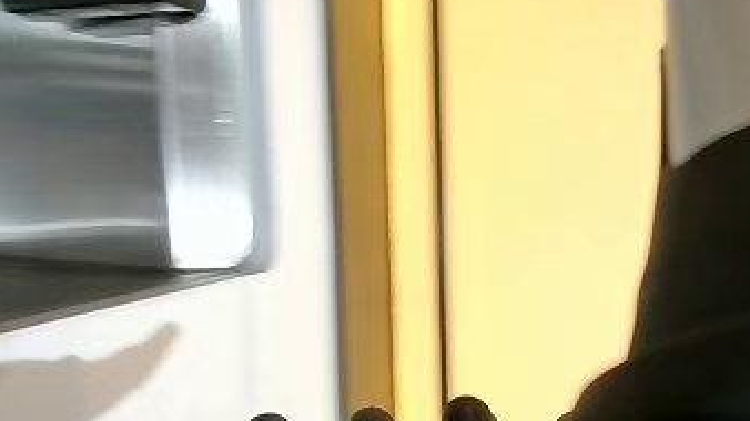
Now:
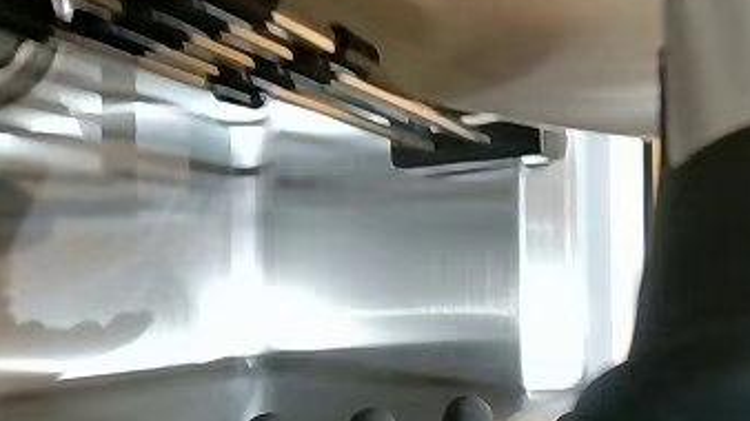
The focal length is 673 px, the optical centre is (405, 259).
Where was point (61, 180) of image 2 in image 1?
out of view
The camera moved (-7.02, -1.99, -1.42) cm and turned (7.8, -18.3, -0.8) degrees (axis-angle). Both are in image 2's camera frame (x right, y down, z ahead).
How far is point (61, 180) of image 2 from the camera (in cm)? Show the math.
Same point in image 1: out of view, so can't triangulate
Depth ≈ 30.4 cm
